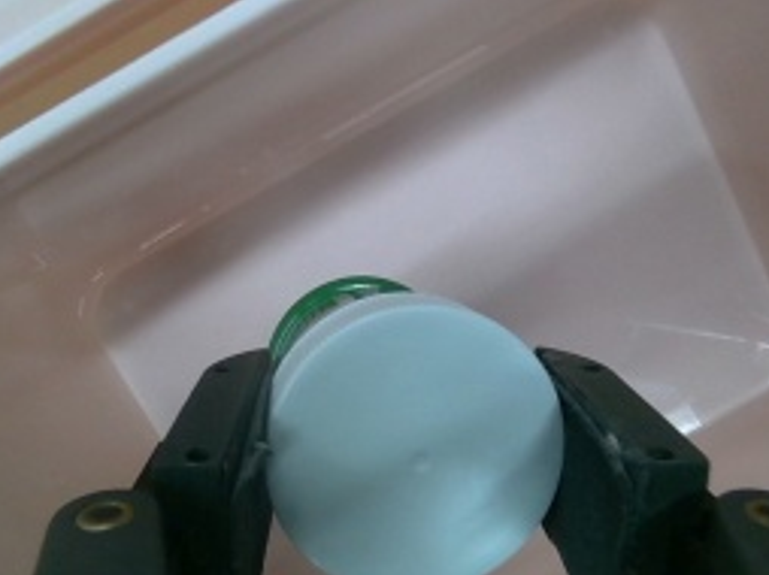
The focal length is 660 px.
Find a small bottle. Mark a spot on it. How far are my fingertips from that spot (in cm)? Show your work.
Where the fingertips would meet: pixel (395, 404), depth ≈ 11.4 cm
Small bottle: pixel (410, 440), depth ≈ 8.9 cm
Ahead = object depth - fingertip depth = 8.9 - 11.4 = -2.5 cm
Right of the fingertips ≈ 0.0 cm
Down from the fingertips ≈ 0.3 cm
Distance = sqrt(ahead^2 + right^2 + down^2) = sqrt((-2.5)^2 + 0.0^2 + 0.3^2) = 2.5 cm
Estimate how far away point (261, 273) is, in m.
0.21
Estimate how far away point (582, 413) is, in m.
0.09
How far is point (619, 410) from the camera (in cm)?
8.4
